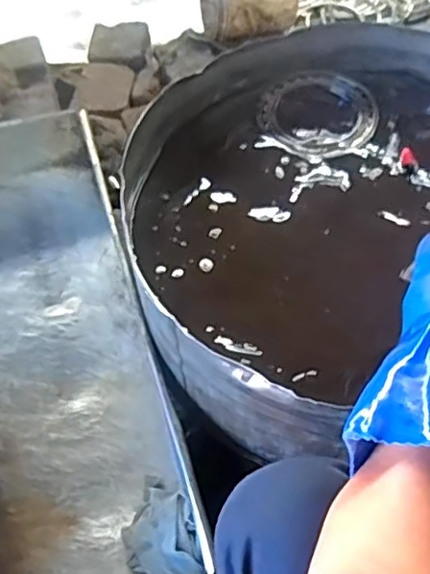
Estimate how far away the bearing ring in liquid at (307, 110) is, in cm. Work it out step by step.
Edge pixels: (256, 116), (379, 116)
True span ~ 16.1 cm
Span in pixels = 379 - 256 = 123 px
Focal length ~ 630 px
Depth = focal length * true span / span in pixels = 630 * 16.1 / 123 = 82.5 cm
